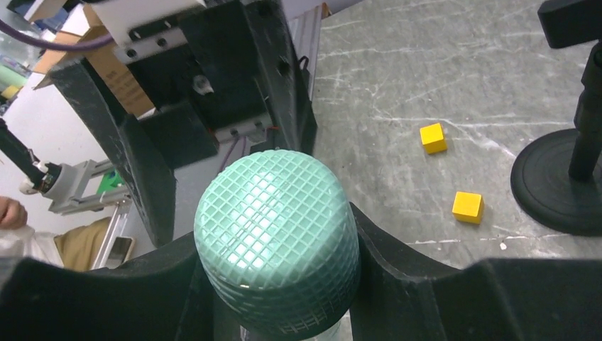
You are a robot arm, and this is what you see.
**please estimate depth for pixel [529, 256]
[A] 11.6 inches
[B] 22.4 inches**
A

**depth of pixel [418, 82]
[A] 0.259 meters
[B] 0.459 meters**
B

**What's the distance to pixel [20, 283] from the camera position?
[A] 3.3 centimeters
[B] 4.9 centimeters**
A

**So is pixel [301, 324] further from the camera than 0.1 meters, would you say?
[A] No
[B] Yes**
A

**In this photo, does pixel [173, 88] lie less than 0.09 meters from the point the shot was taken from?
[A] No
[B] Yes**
A

